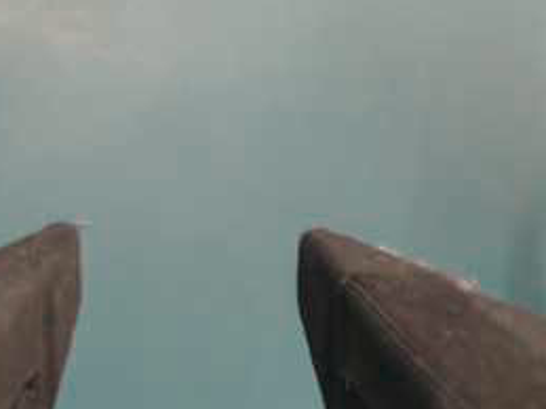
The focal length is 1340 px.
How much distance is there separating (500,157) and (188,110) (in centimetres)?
7.2

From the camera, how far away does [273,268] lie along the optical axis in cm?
29.2

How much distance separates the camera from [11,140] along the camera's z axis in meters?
0.296

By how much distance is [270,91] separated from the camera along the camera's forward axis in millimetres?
312

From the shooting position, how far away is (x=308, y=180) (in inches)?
11.94

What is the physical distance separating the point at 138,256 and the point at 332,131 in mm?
55

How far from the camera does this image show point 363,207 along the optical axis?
30.2cm

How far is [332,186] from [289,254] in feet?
0.065

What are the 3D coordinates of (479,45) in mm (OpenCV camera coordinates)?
(49, -38, 327)

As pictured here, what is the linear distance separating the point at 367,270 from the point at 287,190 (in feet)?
0.574

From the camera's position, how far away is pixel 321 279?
13.5 cm

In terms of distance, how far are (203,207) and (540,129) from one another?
8.2 centimetres

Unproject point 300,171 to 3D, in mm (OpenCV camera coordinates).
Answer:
(6, -7, 304)

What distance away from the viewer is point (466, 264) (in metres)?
0.299

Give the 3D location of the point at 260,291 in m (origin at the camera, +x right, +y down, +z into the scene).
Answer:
(-0.003, 0.019, 0.289)

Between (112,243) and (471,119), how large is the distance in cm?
9.0

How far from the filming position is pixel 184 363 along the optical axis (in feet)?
0.915

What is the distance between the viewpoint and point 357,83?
317 millimetres
